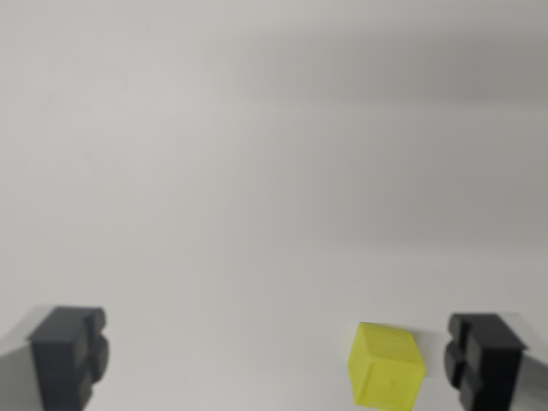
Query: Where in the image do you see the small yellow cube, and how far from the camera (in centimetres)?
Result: 384,367, 39.2 cm
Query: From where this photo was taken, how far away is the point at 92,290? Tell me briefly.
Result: It's about 44.1 cm away.
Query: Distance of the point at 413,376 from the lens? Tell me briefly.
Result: The point at 413,376 sits about 39.2 cm away.
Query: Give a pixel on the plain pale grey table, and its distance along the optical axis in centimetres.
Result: 257,171, 39.5 cm
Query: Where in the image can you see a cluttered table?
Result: There isn't a cluttered table in this view.
